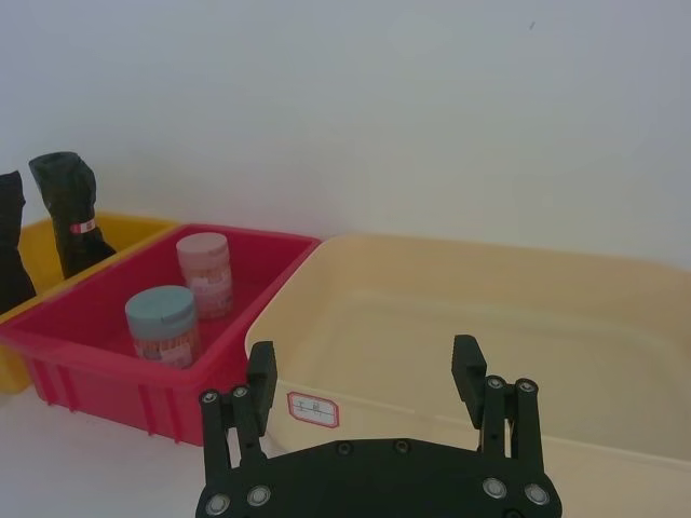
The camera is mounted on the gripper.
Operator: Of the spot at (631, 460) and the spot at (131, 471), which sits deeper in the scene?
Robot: spot at (131, 471)
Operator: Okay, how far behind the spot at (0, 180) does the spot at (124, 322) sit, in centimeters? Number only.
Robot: 8
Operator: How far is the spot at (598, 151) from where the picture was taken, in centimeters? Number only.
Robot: 38
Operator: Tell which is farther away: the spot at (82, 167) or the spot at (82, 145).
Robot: spot at (82, 145)
